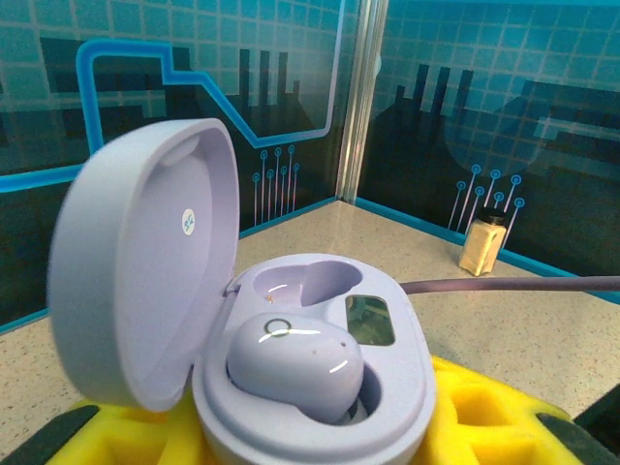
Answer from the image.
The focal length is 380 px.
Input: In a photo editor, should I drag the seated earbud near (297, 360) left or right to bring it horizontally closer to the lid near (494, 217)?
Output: right
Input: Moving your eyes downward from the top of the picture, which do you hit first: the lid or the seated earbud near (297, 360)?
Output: the lid
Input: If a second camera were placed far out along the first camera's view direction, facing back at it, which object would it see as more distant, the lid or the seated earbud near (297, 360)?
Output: the seated earbud
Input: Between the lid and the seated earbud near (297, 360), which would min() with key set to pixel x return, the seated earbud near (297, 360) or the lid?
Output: the seated earbud
